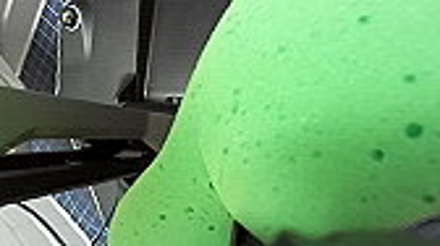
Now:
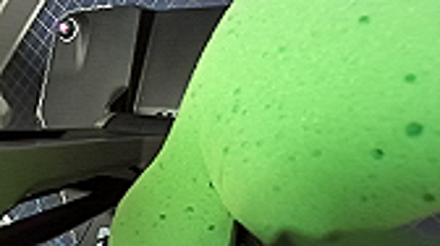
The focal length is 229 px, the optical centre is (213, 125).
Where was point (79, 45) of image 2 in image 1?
[84, 33]
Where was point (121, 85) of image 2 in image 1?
[129, 71]
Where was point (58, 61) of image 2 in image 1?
[68, 51]
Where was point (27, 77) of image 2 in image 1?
[47, 66]
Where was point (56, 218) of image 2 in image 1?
moved
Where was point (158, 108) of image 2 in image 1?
[168, 93]
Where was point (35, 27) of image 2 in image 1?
[46, 14]
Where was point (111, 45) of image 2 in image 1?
[115, 32]
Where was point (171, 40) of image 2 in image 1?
[175, 20]
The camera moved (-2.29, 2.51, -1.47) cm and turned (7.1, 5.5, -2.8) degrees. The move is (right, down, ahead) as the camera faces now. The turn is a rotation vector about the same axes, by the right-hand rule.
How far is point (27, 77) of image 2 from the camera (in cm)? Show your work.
Same point in image 1: (47, 66)
Lens distortion: small
Without the rotation = (47, 66) rotated by (-7.1, -5.5, 2.8) degrees = (19, 83)
Shift in x = 19 - 27 = -8 px, too small to triangulate
Estimated depth ≈ 93.3 cm
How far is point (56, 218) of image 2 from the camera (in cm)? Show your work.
Same point in image 1: it moved, so can't triangulate
Estimated depth ≈ 17.9 cm
